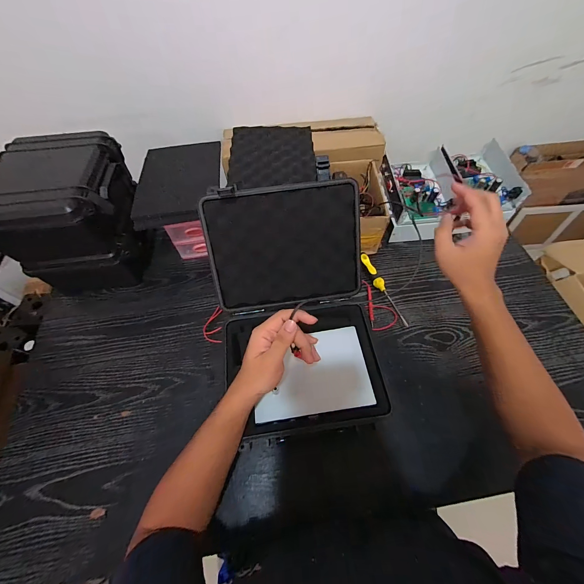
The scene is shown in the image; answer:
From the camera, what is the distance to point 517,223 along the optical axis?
1481mm

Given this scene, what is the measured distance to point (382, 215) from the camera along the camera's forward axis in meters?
0.611

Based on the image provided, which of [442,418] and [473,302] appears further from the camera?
[442,418]

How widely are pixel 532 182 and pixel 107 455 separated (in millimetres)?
1991

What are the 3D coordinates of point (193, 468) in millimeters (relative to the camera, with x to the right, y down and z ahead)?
(-134, 240, 370)

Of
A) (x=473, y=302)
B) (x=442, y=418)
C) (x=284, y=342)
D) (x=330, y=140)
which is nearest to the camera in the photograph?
(x=284, y=342)

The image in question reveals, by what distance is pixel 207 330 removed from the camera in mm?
610

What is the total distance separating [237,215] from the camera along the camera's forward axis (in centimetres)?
48.1

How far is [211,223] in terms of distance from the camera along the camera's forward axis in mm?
477

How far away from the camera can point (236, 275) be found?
51.6 cm

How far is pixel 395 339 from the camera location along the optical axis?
0.593 meters

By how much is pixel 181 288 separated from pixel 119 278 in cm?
14.7

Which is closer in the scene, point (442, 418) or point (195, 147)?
point (442, 418)

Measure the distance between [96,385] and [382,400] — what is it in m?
0.560

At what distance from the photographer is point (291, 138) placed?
2.178 ft

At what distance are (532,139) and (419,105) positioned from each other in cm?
79.3

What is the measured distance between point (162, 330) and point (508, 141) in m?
1.910

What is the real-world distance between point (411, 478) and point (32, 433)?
2.274 feet

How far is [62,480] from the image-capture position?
1.541 ft

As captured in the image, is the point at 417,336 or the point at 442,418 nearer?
the point at 442,418

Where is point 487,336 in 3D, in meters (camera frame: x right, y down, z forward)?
(0.280, 0.064, 0.391)

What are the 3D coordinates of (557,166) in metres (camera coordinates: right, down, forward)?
(1.251, -0.590, 1.283)

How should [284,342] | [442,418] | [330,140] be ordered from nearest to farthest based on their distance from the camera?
[284,342], [442,418], [330,140]
